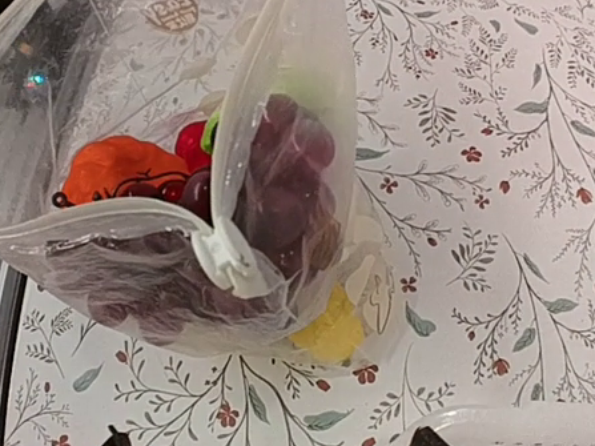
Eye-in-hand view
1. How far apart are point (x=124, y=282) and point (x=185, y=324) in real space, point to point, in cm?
About 3.6 centimetres apart.
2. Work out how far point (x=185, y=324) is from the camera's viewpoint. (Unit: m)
Estimated at 0.172 metres.
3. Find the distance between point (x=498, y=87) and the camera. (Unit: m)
Its depth is about 0.391 metres.
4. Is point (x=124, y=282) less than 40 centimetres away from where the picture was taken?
Yes.
